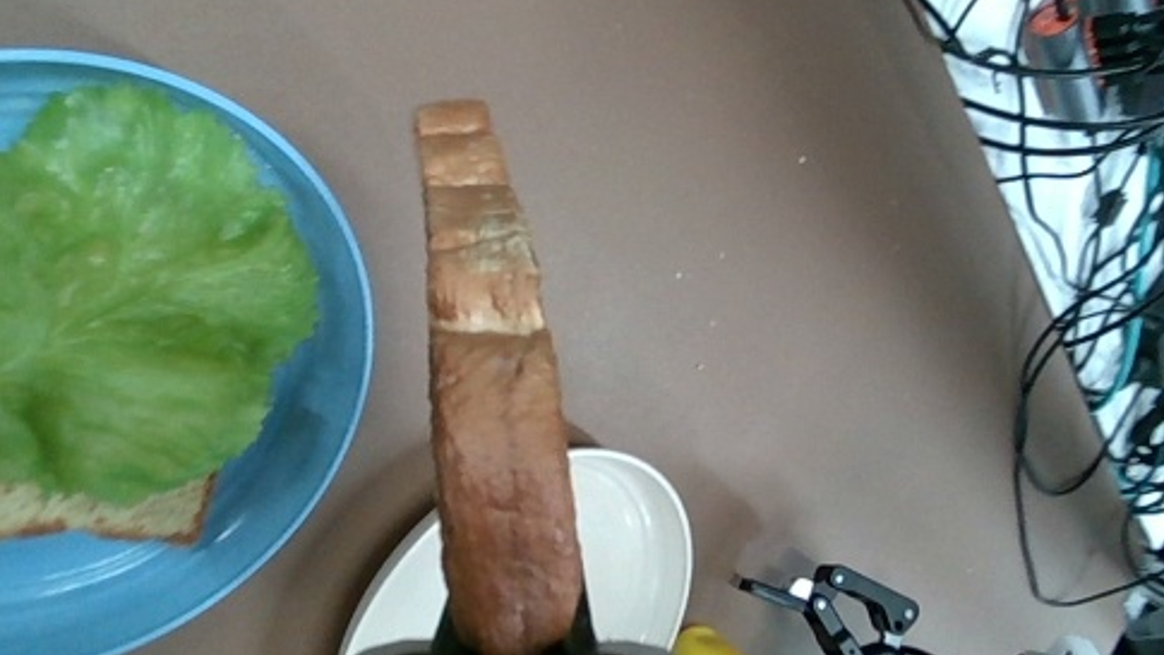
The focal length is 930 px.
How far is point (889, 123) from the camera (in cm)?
54.1
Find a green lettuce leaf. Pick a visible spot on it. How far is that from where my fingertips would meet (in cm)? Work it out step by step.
Where the fingertips would meet: at (523, 604), depth ~ 16.4 cm
Green lettuce leaf: at (123, 284), depth ~ 26.6 cm
Ahead = object depth - fingertip depth = 26.6 - 16.4 = 10.2 cm
Right of the fingertips ~ -12.1 cm
Down from the fingertips ~ -5.3 cm
Distance = sqrt(ahead**2 + right**2 + down**2) = sqrt(10.2**2 + (-12.1)**2 + (-5.3)**2) = 16.7 cm
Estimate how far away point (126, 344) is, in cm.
26.8
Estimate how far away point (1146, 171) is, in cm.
76.7
